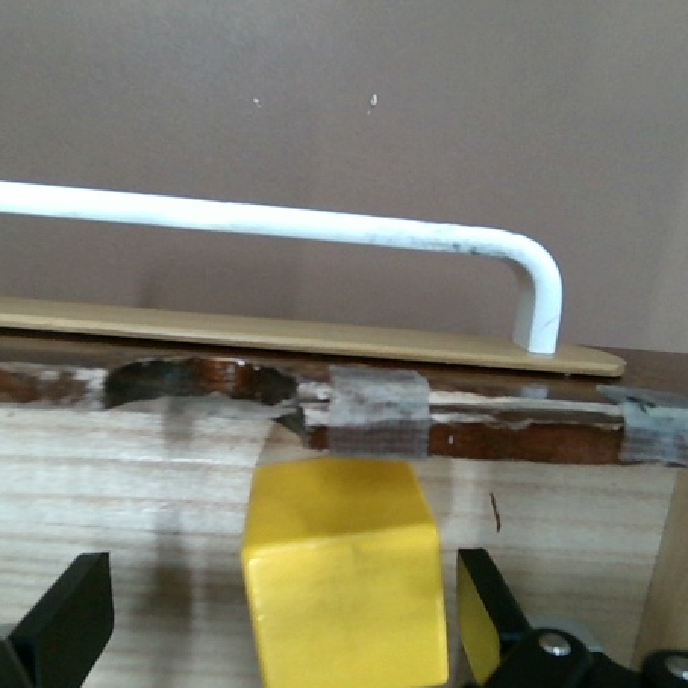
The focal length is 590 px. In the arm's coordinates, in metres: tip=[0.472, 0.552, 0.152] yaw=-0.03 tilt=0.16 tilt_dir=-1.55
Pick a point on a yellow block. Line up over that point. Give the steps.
Yellow block: pixel (341, 547)
Where the gripper would land: (285, 559)
Offset right in the image ≈ 0.015 m
Offset up in the image ≈ 0.017 m
Image right, in the arm's axes = (cos(yaw), sin(yaw)) = (cos(-0.03), sin(-0.03)) = (1.000, -0.030)
Image up, in the arm's axes = (-sin(yaw), cos(yaw)) = (0.030, 1.000)
Move = offset right · image right + offset up · image up = 0.015 · (1.000, -0.030) + 0.017 · (0.030, 1.000) = (0.016, 0.017) m
New position = tip + move = (0.472, 0.552) + (0.016, 0.017) = (0.488, 0.569) m
Distance to move = √(0.016² + 0.017²) = 0.023 m
Lined up before moving (within 0.02 m)? 0.023 ≥ 0.02, so no
